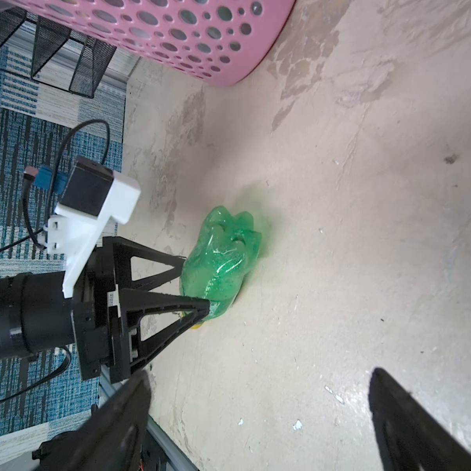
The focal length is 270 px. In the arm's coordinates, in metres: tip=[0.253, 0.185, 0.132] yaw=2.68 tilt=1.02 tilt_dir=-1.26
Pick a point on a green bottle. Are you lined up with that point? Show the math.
Green bottle: pixel (222, 259)
Going straight down, the gripper lands at: (391, 338)
Offset right in the picture ≈ -0.111 m
Offset up in the picture ≈ 0.053 m
Picture right, in the arm's axes = (cos(yaw), sin(yaw)) = (cos(2.68), sin(2.68)) = (-0.895, 0.445)
Picture up, in the arm's axes = (-sin(yaw), cos(yaw)) = (-0.445, -0.895)
Move = offset right * picture right + offset up * picture up = -0.111 * (-0.895, 0.445) + 0.053 * (-0.445, -0.895) = (0.076, -0.097) m
New position = tip + move = (0.253, 0.185) + (0.076, -0.097) = (0.329, 0.088) m
Length of the move = sqrt(0.076^2 + (-0.097)^2) = 0.123 m
Lined up (within 0.02 m)? 0.123 >= 0.02, so no
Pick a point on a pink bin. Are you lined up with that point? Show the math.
Pink bin: pixel (212, 38)
Going straight down, the gripper lands at: (391, 338)
Offset right in the picture ≈ -0.108 m
Offset up in the picture ≈ 0.244 m
Picture right, in the arm's axes = (cos(yaw), sin(yaw)) = (cos(2.68), sin(2.68)) = (-0.895, 0.445)
Picture up, in the arm's axes = (-sin(yaw), cos(yaw)) = (-0.445, -0.895)
Move = offset right * picture right + offset up * picture up = -0.108 * (-0.895, 0.445) + 0.244 * (-0.445, -0.895) = (-0.012, -0.266) m
New position = tip + move = (0.253, 0.185) + (-0.012, -0.266) = (0.241, -0.081) m
Length of the move = sqrt((-0.012)^2 + (-0.266)^2) = 0.266 m
Lined up (within 0.02 m)? 0.266 >= 0.02, so no
